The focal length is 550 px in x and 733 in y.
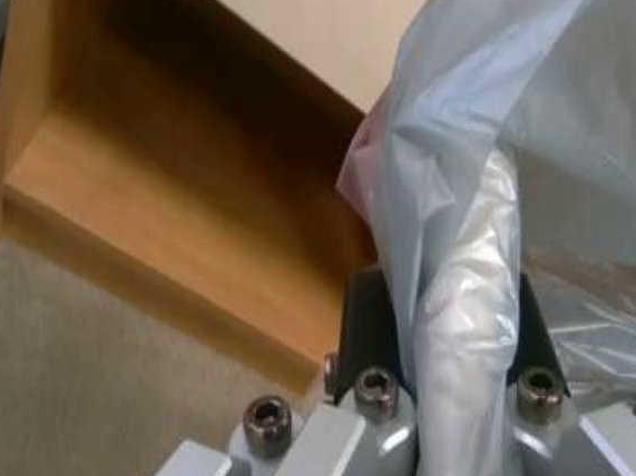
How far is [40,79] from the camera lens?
444mm

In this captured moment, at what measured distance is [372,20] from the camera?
1.090 feet

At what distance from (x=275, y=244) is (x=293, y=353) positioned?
9.2 centimetres

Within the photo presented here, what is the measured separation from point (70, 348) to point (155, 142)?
6.42 inches

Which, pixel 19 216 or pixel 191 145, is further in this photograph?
pixel 191 145

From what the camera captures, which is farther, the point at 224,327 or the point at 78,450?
the point at 224,327

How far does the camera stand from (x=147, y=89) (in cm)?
57.9

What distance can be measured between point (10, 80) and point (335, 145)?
390 mm

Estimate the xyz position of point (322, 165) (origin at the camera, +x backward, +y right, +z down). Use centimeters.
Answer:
(-67.4, 0.8, -6.7)

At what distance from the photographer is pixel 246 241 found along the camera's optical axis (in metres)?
0.553

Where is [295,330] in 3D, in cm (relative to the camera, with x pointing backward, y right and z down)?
(-53.3, -1.9, 6.8)

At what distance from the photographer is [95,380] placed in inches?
19.00

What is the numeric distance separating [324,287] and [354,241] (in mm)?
81

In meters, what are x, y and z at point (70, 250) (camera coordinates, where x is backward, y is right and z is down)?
(-0.495, -0.211, 0.008)

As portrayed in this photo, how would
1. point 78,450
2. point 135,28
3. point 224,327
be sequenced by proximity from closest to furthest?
point 78,450
point 224,327
point 135,28

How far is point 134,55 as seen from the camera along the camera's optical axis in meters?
0.591

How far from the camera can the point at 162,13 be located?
0.647m

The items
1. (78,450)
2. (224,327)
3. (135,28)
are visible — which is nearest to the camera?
(78,450)

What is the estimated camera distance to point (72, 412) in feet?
1.520

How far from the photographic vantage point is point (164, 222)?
513 mm

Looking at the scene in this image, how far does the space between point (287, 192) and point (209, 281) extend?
0.469 feet

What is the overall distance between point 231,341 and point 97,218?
0.475 feet

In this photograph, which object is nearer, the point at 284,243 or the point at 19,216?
the point at 19,216
